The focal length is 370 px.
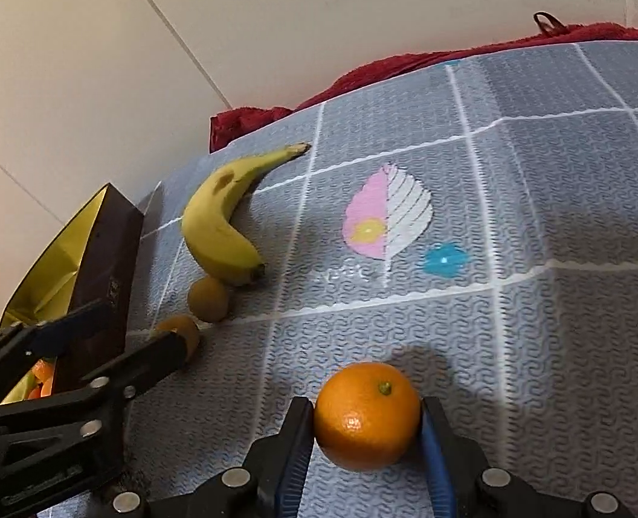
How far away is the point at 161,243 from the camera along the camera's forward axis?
11.40 inches

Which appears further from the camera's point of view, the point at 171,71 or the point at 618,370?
the point at 171,71

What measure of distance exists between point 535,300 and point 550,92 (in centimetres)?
15.3

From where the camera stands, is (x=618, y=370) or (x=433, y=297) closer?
(x=618, y=370)

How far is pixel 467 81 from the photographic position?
0.730 ft

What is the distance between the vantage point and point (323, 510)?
0.346 feet

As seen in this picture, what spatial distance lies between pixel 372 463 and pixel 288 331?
0.086m

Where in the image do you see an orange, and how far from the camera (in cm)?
(368, 416), 8.9 cm

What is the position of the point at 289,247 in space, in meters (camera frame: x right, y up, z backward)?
(-0.016, 0.006, -0.203)

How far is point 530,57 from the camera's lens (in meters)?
0.212

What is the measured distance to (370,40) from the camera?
0.280m

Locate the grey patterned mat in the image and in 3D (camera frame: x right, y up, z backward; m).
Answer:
(583,369), at (0.084, -0.033, -0.092)

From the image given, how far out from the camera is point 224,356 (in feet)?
0.590

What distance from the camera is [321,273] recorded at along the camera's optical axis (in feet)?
0.581

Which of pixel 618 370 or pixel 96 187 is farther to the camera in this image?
pixel 96 187

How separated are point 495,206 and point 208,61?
29.7 centimetres

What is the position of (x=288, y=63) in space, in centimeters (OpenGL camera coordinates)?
(-3.2, 18.0, -30.9)

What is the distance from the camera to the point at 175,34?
290mm

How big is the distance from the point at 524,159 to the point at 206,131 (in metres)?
0.325
